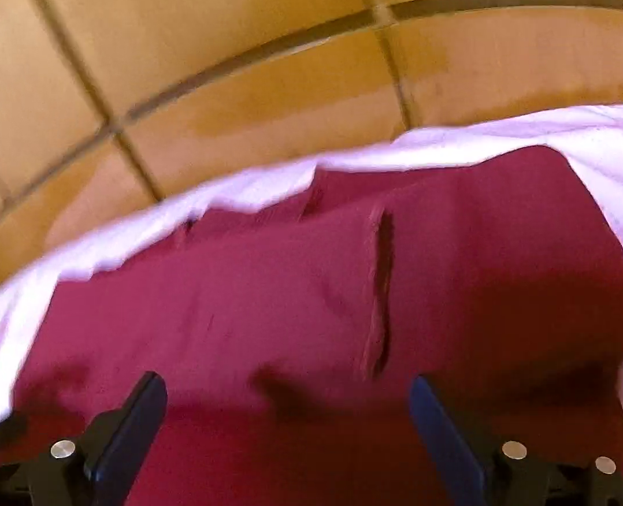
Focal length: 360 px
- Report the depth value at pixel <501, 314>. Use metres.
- 0.130 metres
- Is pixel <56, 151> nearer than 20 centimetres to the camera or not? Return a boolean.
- false
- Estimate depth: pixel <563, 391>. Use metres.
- 0.100 metres
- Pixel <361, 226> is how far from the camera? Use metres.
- 0.184 metres
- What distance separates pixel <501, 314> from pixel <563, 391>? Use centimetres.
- 4.2 centimetres
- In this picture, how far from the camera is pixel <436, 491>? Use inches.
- 3.7 inches
